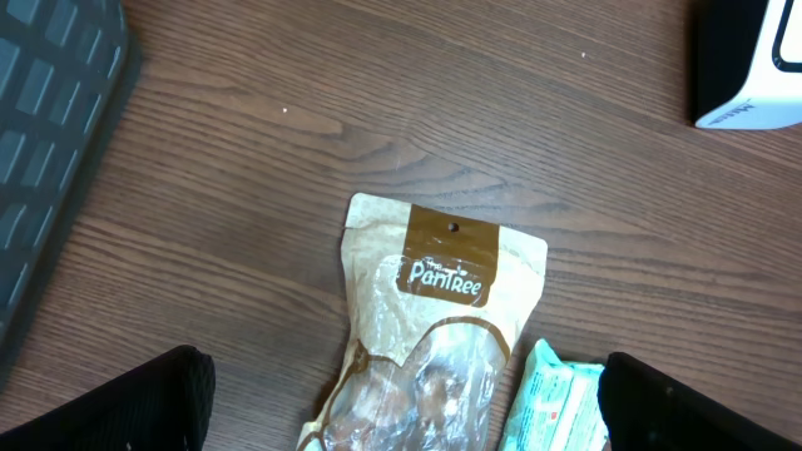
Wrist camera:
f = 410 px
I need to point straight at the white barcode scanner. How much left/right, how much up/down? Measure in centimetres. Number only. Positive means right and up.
(23.9, 7.2)
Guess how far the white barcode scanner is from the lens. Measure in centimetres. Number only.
27.9
